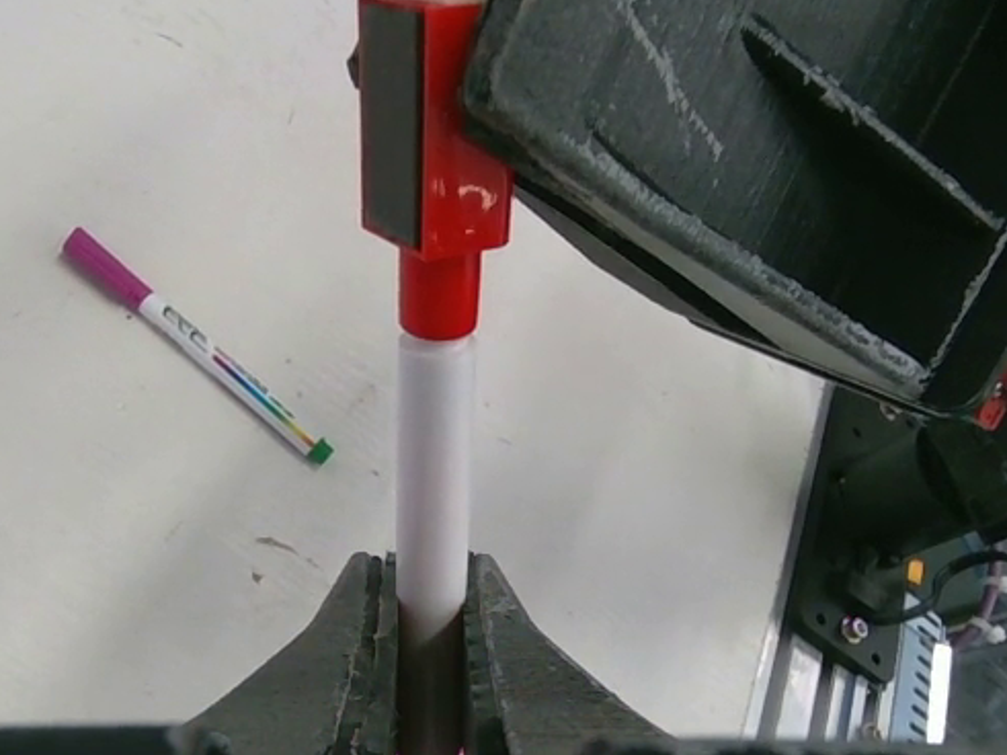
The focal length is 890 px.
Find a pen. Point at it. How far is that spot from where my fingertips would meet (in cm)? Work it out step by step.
Where the fingertips would meet: at (435, 574), depth ≈ 14.9 cm
Pen: at (91, 259), depth ≈ 35.9 cm
Forward = object depth - fingertip depth = 35.9 - 14.9 = 21.0 cm
Right of the fingertips ≈ -14.1 cm
Down from the fingertips ≈ -10.1 cm
Total distance = √(forward² + right² + down²) = √(21.0² + (-14.1)² + (-10.1)²) = 27.2 cm
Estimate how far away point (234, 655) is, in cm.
33.0
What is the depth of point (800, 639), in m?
0.465
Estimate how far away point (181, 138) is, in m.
0.414
